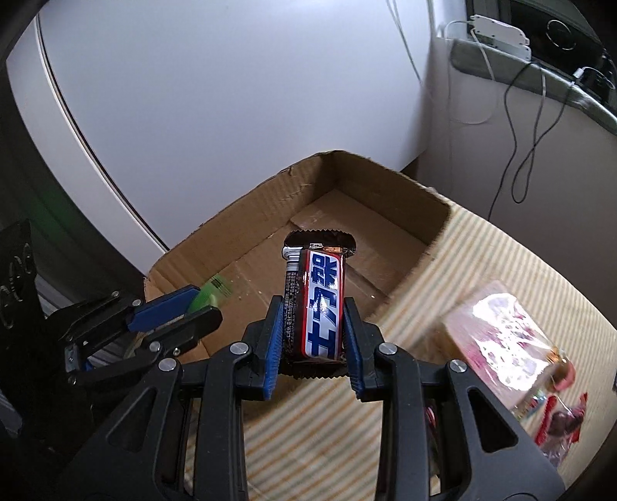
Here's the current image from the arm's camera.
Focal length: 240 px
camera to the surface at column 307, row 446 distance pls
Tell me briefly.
Close to 136 mm.

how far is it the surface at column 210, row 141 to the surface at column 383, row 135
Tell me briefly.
Somewhere around 328 mm.

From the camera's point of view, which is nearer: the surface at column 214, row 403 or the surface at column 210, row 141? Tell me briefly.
Pretty sure it's the surface at column 214, row 403.

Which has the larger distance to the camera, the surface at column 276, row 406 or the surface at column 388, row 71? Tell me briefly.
That would be the surface at column 388, row 71.

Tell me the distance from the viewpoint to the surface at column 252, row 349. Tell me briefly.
Approximately 78 mm.

